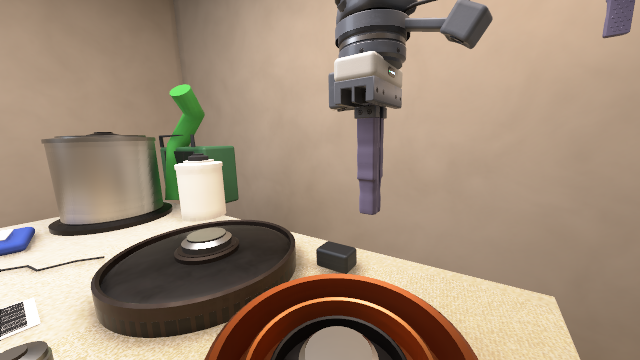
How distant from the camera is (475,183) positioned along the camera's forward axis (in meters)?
1.186

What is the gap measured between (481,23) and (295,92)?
5.363 ft

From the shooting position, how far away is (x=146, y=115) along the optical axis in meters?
2.227

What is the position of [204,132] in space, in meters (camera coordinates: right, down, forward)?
(-1.137, -0.468, 2.394)

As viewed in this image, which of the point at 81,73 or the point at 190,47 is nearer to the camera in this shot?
the point at 81,73

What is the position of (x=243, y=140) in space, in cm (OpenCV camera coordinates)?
(-65.7, -33.9, 208.9)

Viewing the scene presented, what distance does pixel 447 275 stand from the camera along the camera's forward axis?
0.566 meters

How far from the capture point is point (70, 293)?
54.1 cm

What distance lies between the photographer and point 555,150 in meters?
1.009

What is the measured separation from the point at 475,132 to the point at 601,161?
1.440 feet

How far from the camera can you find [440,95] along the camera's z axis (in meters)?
1.211

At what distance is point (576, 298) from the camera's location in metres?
1.045

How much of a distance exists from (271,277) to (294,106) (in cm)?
142.8

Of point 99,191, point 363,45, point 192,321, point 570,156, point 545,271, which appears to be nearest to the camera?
point 363,45

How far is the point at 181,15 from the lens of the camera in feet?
7.564

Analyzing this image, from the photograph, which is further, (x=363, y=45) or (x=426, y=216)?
(x=426, y=216)

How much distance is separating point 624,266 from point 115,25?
345.8 cm

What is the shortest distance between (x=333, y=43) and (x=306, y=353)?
158.6cm

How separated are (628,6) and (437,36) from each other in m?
1.103

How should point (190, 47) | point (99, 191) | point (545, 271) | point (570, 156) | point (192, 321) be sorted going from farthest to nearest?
point (190, 47), point (545, 271), point (570, 156), point (99, 191), point (192, 321)

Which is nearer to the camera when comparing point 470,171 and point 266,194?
point 470,171

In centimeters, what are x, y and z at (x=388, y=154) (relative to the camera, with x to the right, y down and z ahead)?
(39.6, -14.7, 140.4)

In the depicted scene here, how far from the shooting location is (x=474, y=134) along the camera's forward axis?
115.7 centimetres
